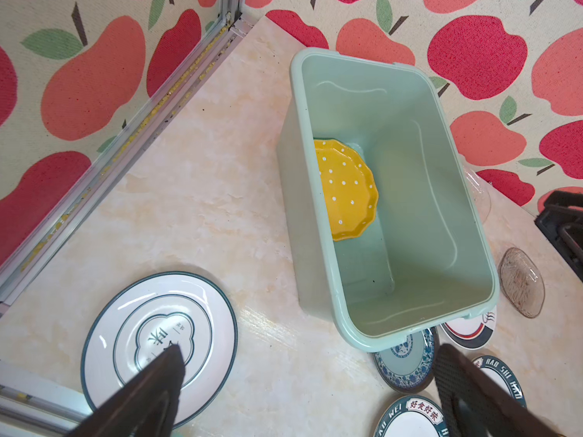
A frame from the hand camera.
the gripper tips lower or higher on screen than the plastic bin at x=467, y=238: lower
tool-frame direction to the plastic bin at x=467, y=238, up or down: down
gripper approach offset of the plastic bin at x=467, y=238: 26.9 centimeters
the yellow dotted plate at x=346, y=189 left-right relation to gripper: right
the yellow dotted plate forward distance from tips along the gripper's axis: 42.4 centimeters
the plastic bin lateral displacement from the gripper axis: right: 24.3 centimeters
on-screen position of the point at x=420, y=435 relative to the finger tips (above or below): below
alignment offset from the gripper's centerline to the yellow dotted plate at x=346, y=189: right: 7.9 centimeters, then down: 11.8 centimeters
